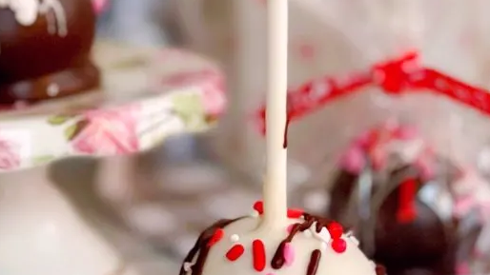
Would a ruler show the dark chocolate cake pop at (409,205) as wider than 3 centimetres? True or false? true
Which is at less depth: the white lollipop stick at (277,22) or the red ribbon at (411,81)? white lollipop stick
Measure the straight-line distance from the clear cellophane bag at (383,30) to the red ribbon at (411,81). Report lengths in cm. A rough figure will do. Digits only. 5
